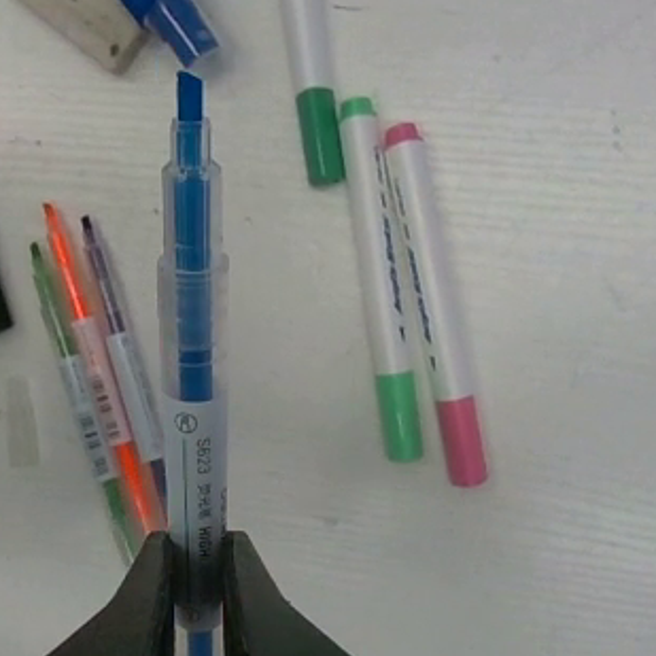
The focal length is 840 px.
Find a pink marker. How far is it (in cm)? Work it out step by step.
Location: (408, 160)
Opposite edges: (400, 124), (472, 484)
Apparent size = √((472 − 400)² + (484 − 124)²) = 367 px
Physical size ≈ 12.1 cm
Depth = focal length × physical size ÷ apparent size = 840 × 12.1 ÷ 367 = 27.7 cm
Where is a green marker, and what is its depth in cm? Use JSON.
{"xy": [73, 368], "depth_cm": 31.2}
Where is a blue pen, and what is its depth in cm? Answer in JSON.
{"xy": [196, 262], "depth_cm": 11.4}
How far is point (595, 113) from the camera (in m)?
0.264
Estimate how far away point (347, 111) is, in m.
0.274
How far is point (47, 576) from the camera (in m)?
0.332
